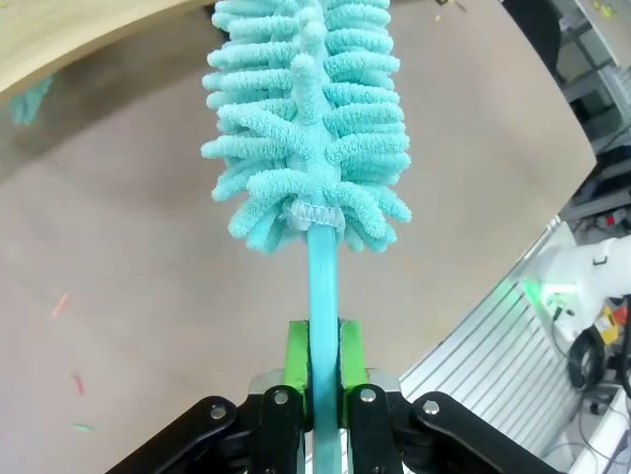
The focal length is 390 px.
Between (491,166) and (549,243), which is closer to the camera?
(491,166)

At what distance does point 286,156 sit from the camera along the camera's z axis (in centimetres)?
12.2

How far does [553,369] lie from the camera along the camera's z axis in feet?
2.34

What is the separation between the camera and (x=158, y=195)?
397 mm

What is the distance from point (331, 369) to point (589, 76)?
179.5 cm

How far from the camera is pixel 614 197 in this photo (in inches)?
56.99

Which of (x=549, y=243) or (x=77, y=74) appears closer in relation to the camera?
(x=77, y=74)

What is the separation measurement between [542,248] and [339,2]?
0.79 m

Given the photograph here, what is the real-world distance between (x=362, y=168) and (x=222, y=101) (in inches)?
2.18

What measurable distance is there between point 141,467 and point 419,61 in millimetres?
620

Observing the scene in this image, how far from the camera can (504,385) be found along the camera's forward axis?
664 millimetres

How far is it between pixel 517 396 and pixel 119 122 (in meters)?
0.83

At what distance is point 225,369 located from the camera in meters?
0.39

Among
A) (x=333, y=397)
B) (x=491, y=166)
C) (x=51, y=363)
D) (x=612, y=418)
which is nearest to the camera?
(x=333, y=397)

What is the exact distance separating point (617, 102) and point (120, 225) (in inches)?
70.28

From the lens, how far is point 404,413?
0.10 metres

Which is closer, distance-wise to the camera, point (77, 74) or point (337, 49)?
point (337, 49)

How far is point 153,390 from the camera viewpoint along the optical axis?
14.11 inches

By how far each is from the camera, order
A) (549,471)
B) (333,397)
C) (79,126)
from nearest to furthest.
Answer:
(549,471)
(333,397)
(79,126)

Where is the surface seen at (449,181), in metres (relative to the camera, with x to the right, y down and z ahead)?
(0.190, -0.079, 0.528)

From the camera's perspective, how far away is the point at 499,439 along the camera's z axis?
8.3 centimetres

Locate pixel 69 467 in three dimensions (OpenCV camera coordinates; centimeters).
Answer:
(-26.8, 24.6, 30.7)

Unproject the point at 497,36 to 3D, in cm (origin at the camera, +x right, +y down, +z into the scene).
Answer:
(36.4, -40.4, 65.2)
